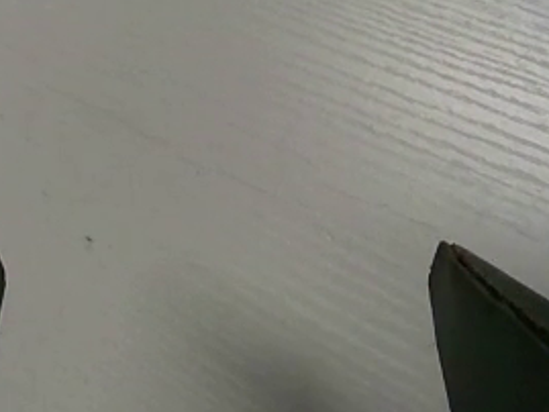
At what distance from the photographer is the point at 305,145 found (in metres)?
0.240

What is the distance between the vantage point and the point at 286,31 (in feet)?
0.797

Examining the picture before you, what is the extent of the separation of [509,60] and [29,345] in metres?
0.181

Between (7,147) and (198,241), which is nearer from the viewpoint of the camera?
(198,241)

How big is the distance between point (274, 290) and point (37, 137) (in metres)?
0.102

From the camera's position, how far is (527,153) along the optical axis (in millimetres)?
217

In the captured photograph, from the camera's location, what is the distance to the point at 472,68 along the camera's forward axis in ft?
0.731

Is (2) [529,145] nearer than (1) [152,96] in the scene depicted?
Yes

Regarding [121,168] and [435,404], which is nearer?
[435,404]

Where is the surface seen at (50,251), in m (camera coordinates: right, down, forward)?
(-0.077, 0.016, 0.272)

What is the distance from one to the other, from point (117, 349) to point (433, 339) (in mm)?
103

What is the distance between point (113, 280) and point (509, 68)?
0.457 feet

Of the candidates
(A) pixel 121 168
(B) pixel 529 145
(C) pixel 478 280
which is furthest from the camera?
(A) pixel 121 168

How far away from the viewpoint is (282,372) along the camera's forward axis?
0.789 feet

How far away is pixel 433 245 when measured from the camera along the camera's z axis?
0.226 metres

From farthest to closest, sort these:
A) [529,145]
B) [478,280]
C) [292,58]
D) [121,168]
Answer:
[121,168] > [292,58] > [529,145] > [478,280]

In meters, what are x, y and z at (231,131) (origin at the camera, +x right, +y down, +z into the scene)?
(-0.013, -0.023, 0.249)

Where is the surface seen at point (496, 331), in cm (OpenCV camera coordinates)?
(3.1, 1.8, 11.5)

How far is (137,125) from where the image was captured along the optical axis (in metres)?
0.261

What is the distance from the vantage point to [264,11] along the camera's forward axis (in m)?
0.246

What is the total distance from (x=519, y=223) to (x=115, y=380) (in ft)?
0.447

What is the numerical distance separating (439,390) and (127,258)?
10.6 cm

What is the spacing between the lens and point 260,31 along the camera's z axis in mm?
246
